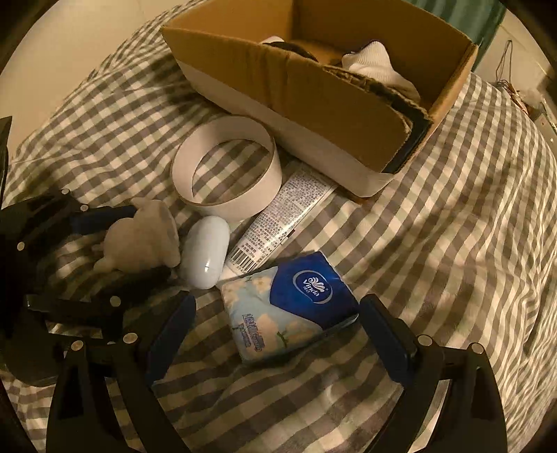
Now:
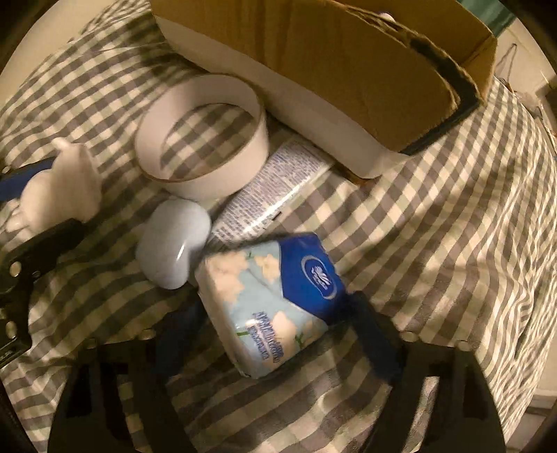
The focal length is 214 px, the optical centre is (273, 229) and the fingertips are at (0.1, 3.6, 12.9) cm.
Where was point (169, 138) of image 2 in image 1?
[198, 170]
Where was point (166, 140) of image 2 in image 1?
[196, 172]
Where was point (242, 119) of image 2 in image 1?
[259, 153]
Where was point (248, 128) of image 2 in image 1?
[264, 160]
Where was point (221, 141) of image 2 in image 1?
[242, 172]
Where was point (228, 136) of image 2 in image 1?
[248, 168]
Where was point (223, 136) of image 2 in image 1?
[243, 168]
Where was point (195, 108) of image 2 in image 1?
[219, 144]
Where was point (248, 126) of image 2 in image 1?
[264, 159]
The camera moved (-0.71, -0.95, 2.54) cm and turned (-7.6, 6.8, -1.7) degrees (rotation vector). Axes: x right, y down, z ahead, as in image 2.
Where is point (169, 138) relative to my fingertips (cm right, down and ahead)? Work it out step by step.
In image 1: (198, 170)
Lens distortion: too large to triangulate
Depth by eye ≈ 13.5 cm
Right of the camera ≈ -7.8 cm
Down from the camera ≈ -6.7 cm
Offset = (right, down, depth) − fingertips = (-7.8, -6.7, 13.5) − (0.1, 3.6, 12.9) = (-7.9, -10.3, 0.6) cm
If I closed now, would that point be between the fingertips? no
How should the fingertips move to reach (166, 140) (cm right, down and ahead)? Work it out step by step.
In image 1: (196, 172)
Lens distortion: too large to triangulate
Depth by eye ≈ 13.4 cm
Right of the camera ≈ -7.9 cm
Down from the camera ≈ -6.5 cm
Offset = (right, down, depth) − fingertips = (-7.9, -6.5, 13.4) − (0.1, 3.6, 12.9) = (-8.0, -10.1, 0.5) cm
If I closed now, would that point be between the fingertips? no
